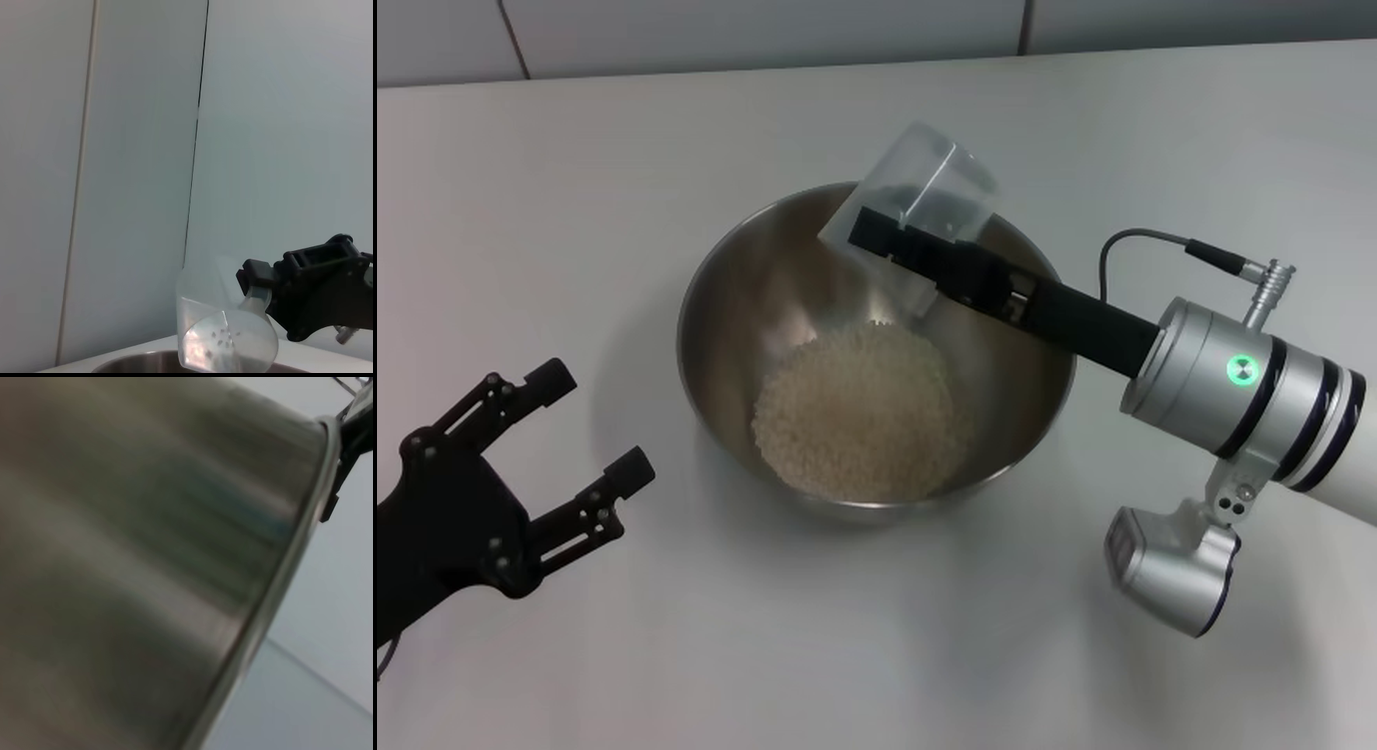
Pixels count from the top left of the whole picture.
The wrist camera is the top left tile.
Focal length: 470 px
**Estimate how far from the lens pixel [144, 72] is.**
79.4 centimetres

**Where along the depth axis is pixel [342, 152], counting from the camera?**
86.0 centimetres

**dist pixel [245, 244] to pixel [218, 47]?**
41.2 centimetres

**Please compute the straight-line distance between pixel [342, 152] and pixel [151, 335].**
47.8 centimetres

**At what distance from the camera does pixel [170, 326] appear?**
95.0 centimetres

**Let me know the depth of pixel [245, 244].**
93.2 centimetres

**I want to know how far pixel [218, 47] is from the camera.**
99.6 centimetres

